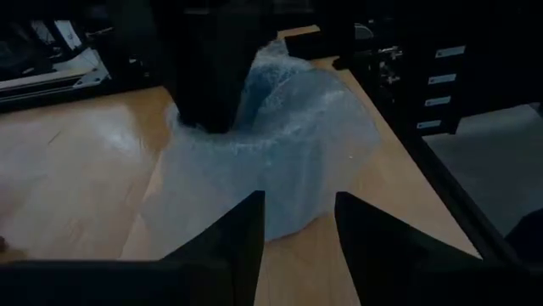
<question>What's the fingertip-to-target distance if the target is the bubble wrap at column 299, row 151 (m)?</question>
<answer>0.043 m.</answer>
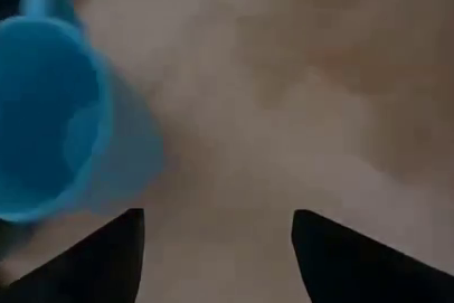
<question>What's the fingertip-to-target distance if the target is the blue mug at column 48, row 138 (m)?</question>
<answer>0.157 m.</answer>
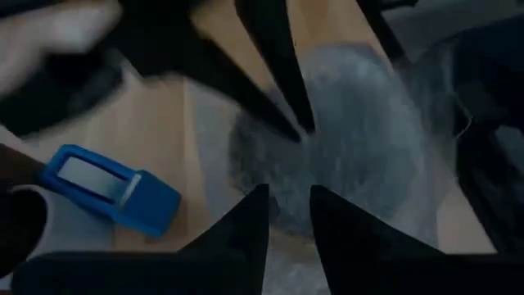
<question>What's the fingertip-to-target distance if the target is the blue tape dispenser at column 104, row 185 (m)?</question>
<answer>0.195 m.</answer>
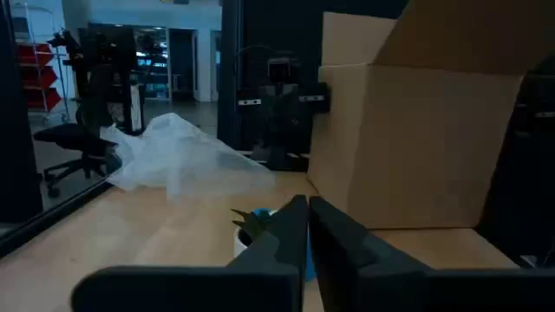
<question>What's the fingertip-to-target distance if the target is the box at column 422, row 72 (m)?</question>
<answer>0.395 m.</answer>
